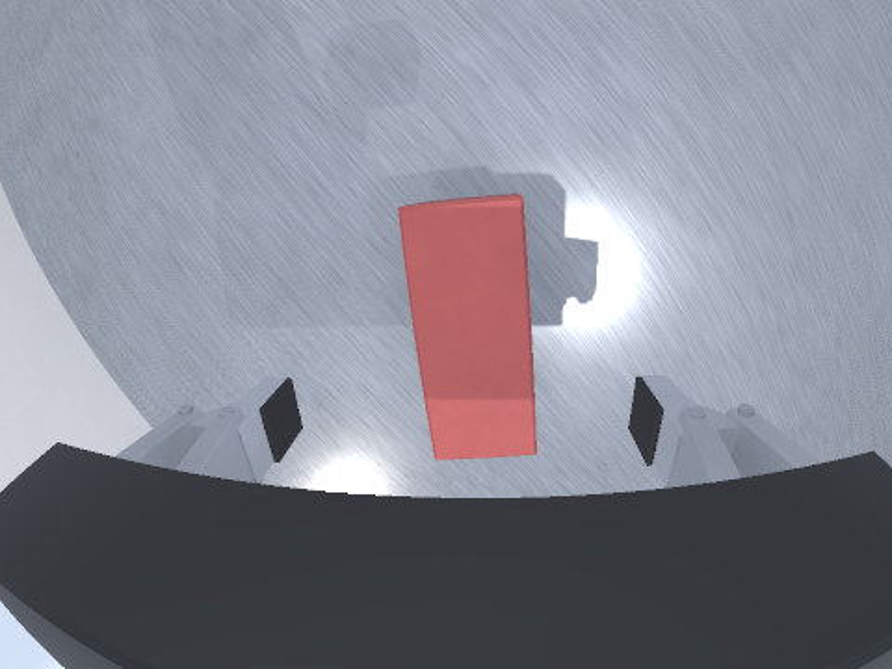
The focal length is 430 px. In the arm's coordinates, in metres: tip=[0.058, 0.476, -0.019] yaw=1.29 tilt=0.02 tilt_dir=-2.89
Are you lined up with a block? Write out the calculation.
Block: at (472, 324)
Spot straight below the gripper: (466, 365)
Offset right in the image ~ 0.003 m
Offset up in the image ~ 0.015 m
Image right, in the arm's axes = (cos(yaw), sin(yaw)) = (cos(1.29), sin(1.29)) = (0.277, 0.961)
Image up, in the arm's axes = (-sin(yaw), cos(yaw)) = (-0.961, 0.277)
Move = offset right * image right + offset up * image up = 0.003 * (0.277, 0.961) + 0.015 * (-0.961, 0.277) = (-0.014, 0.007) m
Target = tip + move = (0.058, 0.476) + (-0.014, 0.007) = (0.044, 0.483) m
Distance to move = sqrt((-0.014)**2 + 0.007**2) = 0.016 m
Lined up (within 0.02 m)? 0.016 < 0.02, so yes
